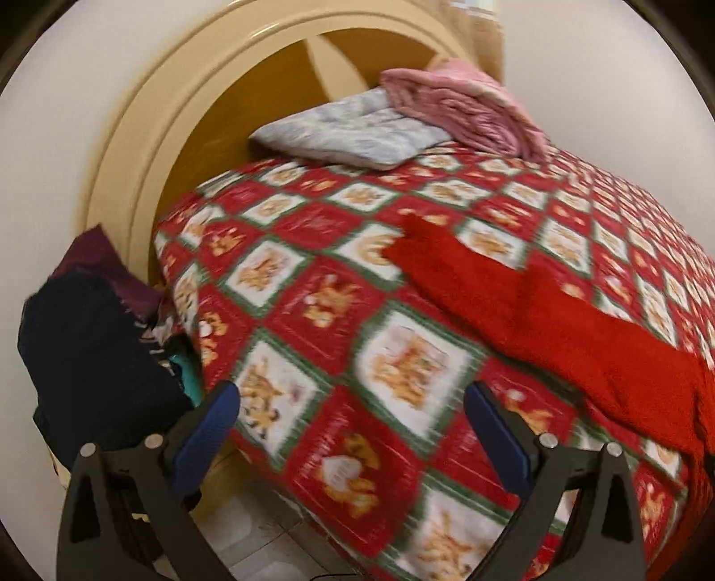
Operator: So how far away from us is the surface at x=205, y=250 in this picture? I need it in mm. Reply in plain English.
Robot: 321 millimeters, roughly.
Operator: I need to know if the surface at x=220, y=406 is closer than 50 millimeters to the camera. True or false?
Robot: false
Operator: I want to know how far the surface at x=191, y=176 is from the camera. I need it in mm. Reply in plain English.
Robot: It's 466 millimeters away.
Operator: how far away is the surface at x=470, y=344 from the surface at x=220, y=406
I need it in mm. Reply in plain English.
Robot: Around 177 millimeters, point to point.
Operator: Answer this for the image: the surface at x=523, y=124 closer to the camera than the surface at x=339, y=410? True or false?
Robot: false
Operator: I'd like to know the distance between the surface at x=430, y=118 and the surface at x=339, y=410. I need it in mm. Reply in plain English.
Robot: ~762 millimeters
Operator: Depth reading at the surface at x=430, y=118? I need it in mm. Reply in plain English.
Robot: 606 millimeters from the camera.
